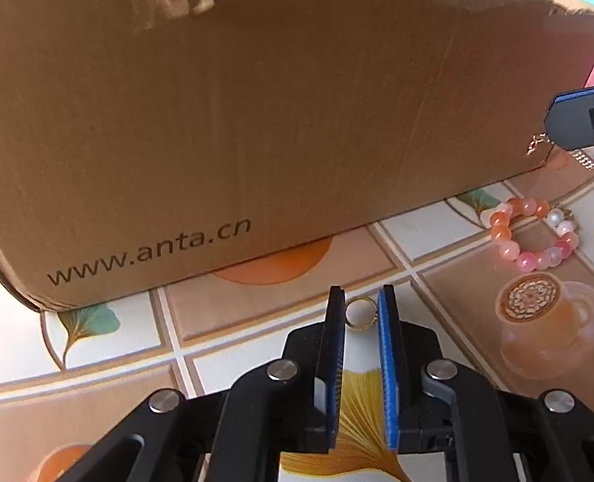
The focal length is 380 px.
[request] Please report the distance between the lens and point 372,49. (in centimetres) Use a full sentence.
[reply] In camera coordinates, point 372,49 has a depth of 9.7 cm.
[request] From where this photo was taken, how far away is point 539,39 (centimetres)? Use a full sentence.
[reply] The distance from the camera to point 539,39 is 11.9 cm.
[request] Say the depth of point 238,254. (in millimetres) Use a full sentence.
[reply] The depth of point 238,254 is 143 mm.
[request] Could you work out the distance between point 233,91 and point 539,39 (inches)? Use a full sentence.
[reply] The estimated distance from point 539,39 to point 233,91 is 5.1 in.
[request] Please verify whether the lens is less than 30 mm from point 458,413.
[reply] nope
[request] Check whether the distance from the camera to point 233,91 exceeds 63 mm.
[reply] yep
